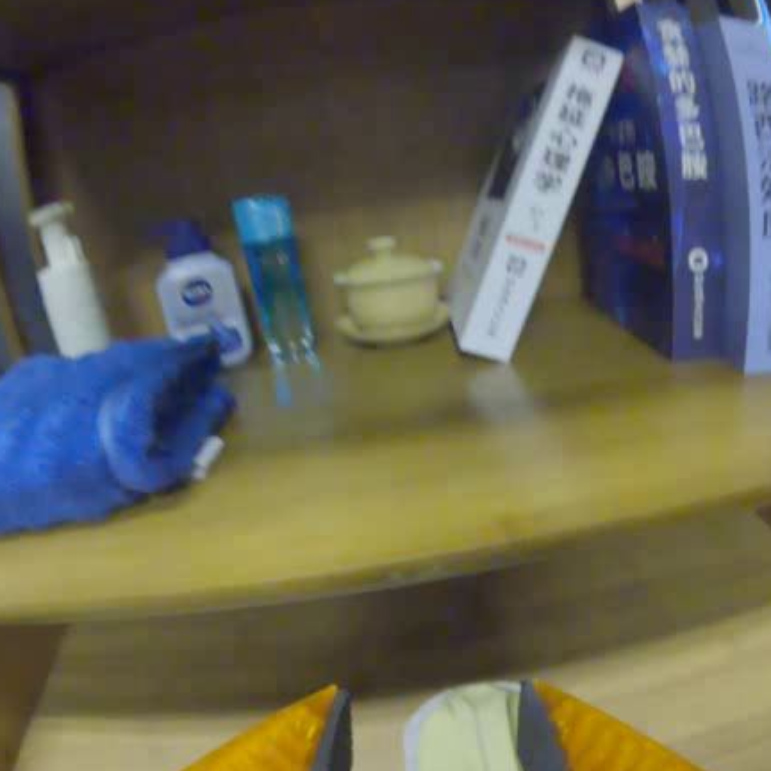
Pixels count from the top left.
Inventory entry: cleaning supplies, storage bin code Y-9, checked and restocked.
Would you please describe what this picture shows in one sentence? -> A slightly blurry view of a shelf holding a blue towel, a few bottles, a small lidded pot on a saucer and some books, with orange gripper fingers at the bottom edge.
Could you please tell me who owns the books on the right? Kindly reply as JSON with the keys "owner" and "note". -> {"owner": null, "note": "The photo can't show who owns the books."}
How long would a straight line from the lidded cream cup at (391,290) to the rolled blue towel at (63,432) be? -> 0.238 m.
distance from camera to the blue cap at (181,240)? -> 0.369 m.
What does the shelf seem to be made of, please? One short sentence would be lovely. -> It seems to be made of wood.
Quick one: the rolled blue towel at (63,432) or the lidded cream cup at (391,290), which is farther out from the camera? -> The lidded cream cup.
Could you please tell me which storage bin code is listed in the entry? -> The storage bin code listed is Y-9.
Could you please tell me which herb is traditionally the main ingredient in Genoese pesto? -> Fresh basil.
